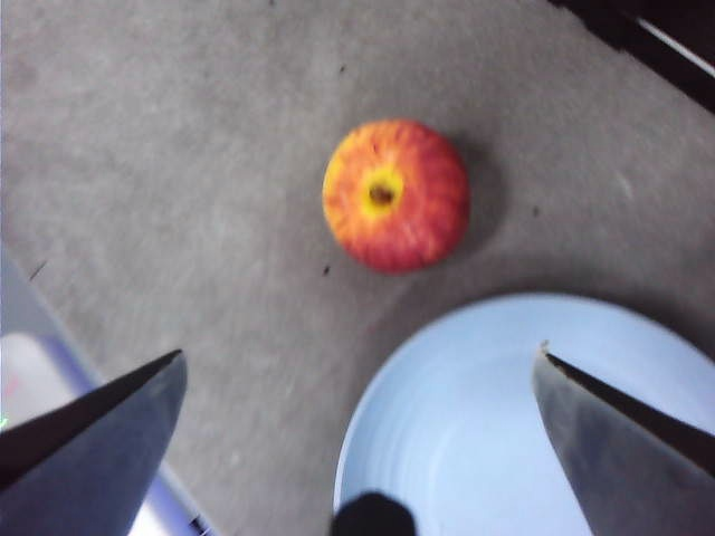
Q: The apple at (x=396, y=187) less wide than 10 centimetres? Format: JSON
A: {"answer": true}
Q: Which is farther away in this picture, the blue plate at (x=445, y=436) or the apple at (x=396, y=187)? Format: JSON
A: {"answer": "blue plate"}
